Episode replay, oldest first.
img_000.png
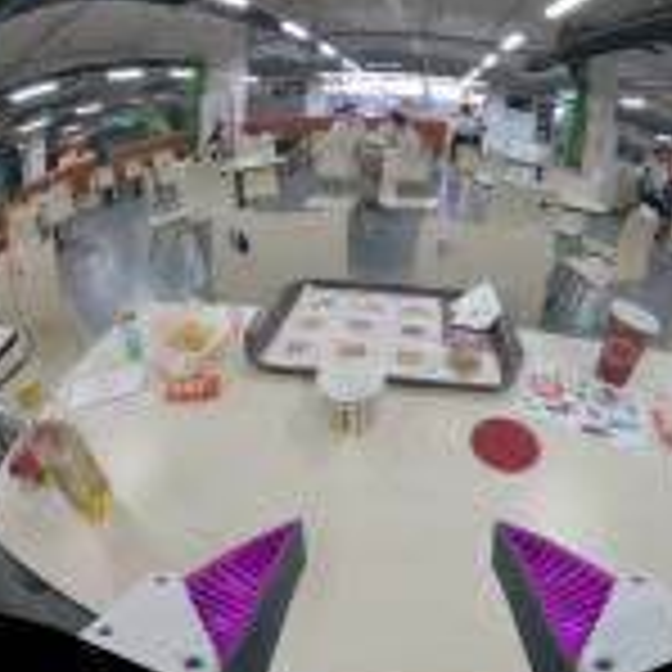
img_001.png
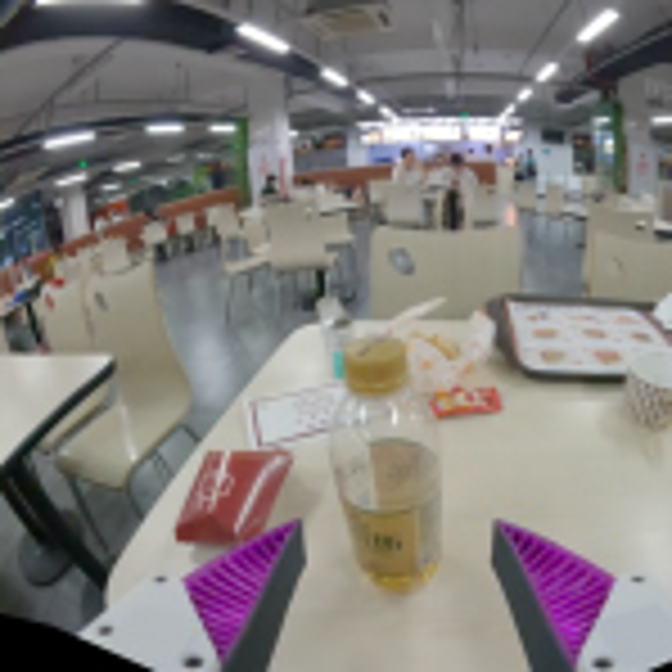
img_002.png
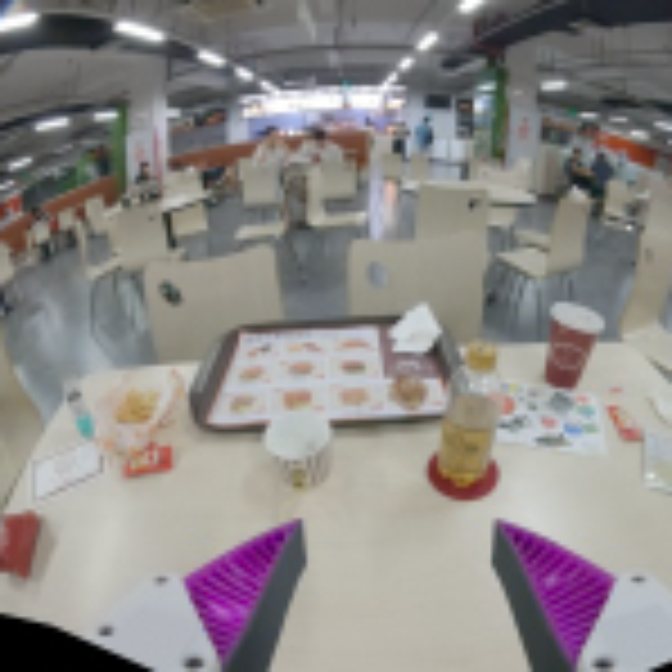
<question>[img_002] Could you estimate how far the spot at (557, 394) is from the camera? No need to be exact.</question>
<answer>2ft</answer>
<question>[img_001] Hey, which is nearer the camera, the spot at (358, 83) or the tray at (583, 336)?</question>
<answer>the tray at (583, 336)</answer>
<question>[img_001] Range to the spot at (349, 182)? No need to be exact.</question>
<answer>22ft</answer>
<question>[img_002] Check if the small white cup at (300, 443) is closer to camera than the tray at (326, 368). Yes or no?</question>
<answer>yes</answer>
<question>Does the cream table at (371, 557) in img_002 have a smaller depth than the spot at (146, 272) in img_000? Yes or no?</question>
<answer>yes</answer>
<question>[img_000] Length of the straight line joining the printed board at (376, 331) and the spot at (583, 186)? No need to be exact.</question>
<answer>10ft</answer>
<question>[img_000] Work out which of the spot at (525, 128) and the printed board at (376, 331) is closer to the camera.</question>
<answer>the printed board at (376, 331)</answer>
